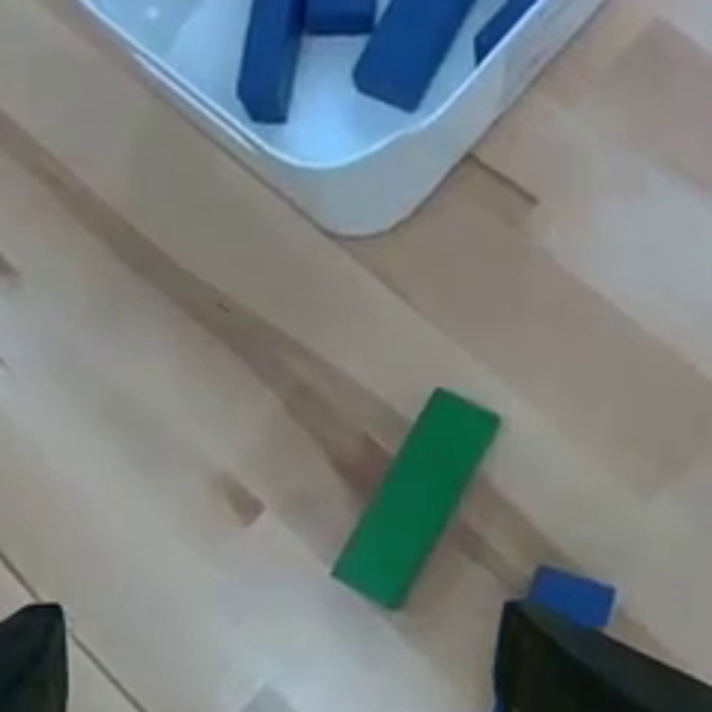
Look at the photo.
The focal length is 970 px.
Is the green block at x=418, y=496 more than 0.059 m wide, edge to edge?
Nope.

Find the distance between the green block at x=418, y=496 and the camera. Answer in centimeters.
32.4 cm.

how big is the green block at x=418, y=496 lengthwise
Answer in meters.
0.074 m.

